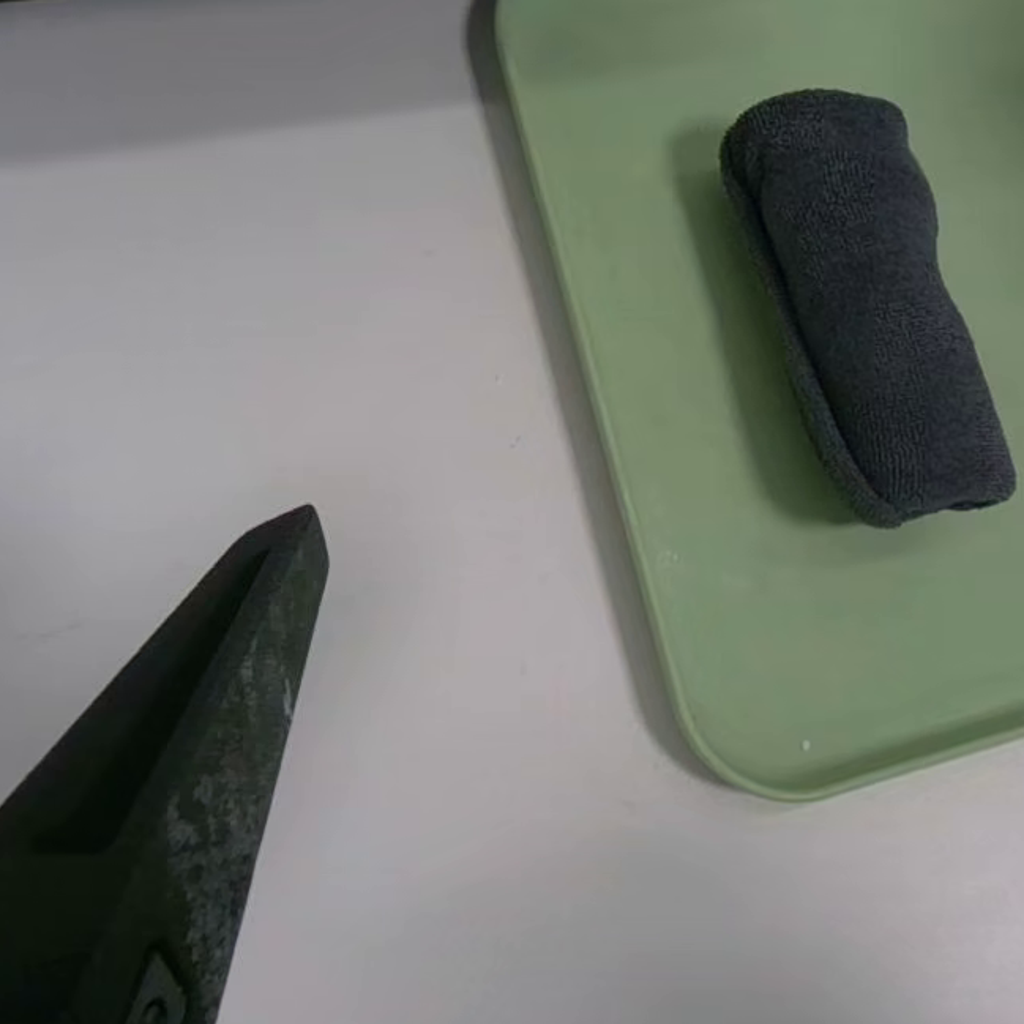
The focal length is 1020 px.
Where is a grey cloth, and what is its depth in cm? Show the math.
Location: (821, 171)
Edges: (796, 93), (936, 510)
Apparent size = sqrt((936 - 796)^2 + (510 - 93)^2) = 440 px
Real size ≈ 12.5 cm
Distance from the camera = focal length * real size / apparent size = 1020 * 12.5 / 440 = 29.0 cm
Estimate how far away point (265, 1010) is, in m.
0.25
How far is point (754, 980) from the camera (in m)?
0.28
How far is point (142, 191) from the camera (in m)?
0.28
